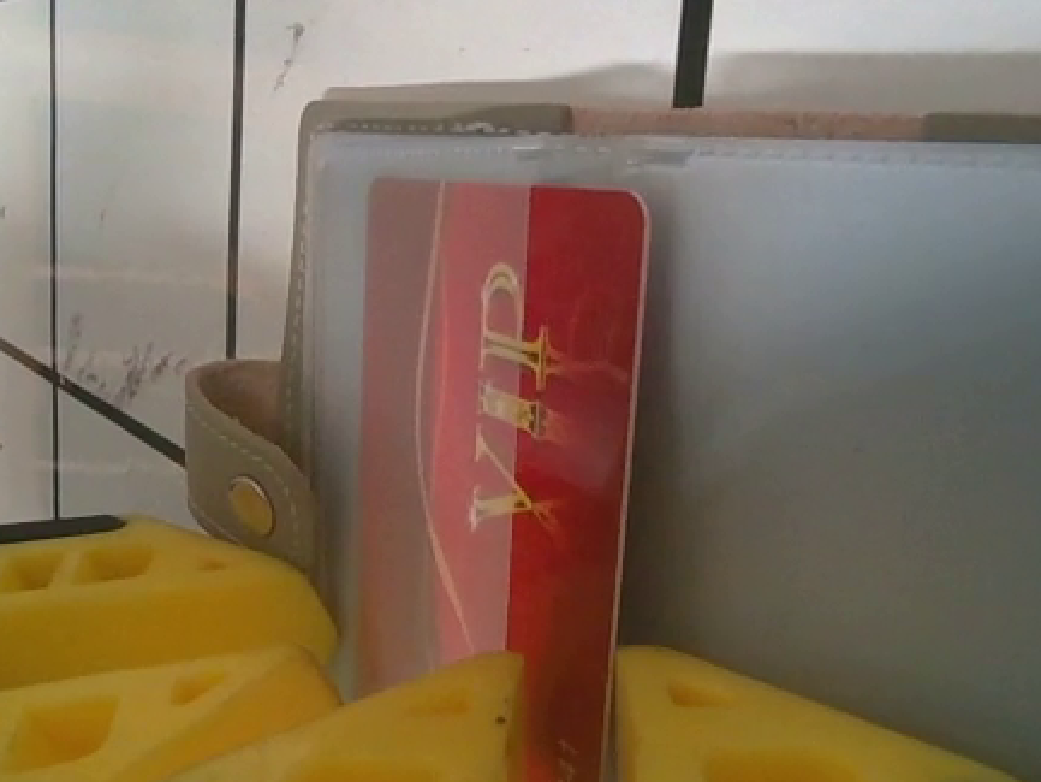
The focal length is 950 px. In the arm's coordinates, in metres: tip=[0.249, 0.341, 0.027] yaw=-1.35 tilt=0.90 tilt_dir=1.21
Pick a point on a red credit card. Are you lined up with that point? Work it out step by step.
Red credit card: pixel (506, 289)
Where the gripper would land, going straight down: (571, 697)
Error right in the image: about -0.007 m
Error up in the image: about 0.039 m
Image right, in the arm's axes = (cos(yaw), sin(yaw)) = (cos(-1.35), sin(-1.35)) = (0.219, -0.976)
Image up, in the arm's axes = (-sin(yaw), cos(yaw)) = (0.976, 0.219)
Move = error right * image right + error up * image up = -0.007 * (0.219, -0.976) + 0.039 * (0.976, 0.219) = (0.037, 0.015) m
New position = tip + move = (0.249, 0.341) + (0.037, 0.015) = (0.286, 0.356) m
Length of the move = sqrt(0.037^2 + 0.015^2) = 0.040 m
Lined up (within 0.02 m)? 0.040 >= 0.02, so no
